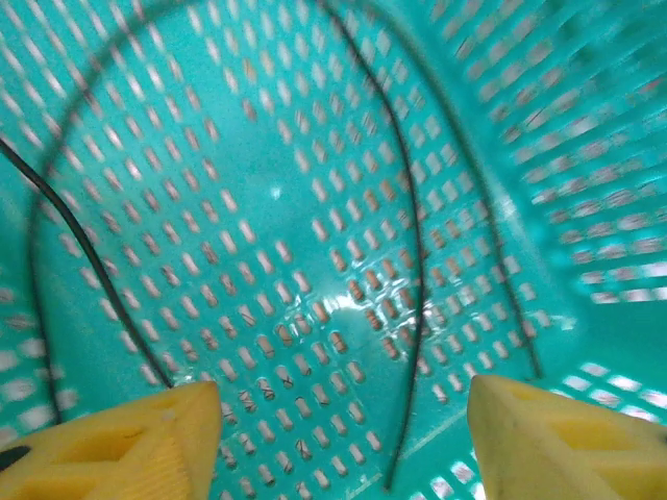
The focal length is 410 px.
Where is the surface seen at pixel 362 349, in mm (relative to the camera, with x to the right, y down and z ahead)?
(11, 43, 178)

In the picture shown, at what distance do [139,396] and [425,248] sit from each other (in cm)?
13.5

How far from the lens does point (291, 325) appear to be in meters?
0.173

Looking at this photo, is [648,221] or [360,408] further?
[360,408]

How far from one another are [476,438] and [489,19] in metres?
0.155

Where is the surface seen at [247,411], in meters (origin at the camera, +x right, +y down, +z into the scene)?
(-0.037, 0.067, 0.168)

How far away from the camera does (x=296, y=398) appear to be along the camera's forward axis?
0.172 m

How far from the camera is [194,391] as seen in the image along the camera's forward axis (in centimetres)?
8.4

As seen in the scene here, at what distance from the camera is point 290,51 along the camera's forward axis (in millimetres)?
181

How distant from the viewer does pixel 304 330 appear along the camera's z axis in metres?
0.174

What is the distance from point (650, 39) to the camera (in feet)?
0.403

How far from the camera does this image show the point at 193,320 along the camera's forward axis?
166 mm

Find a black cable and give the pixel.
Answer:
(419,260)

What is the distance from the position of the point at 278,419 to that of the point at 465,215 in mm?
123

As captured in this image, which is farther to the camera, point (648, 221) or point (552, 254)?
point (552, 254)

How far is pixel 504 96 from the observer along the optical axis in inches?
6.77

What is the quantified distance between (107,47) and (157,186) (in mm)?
62

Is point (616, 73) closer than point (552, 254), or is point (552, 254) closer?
point (616, 73)
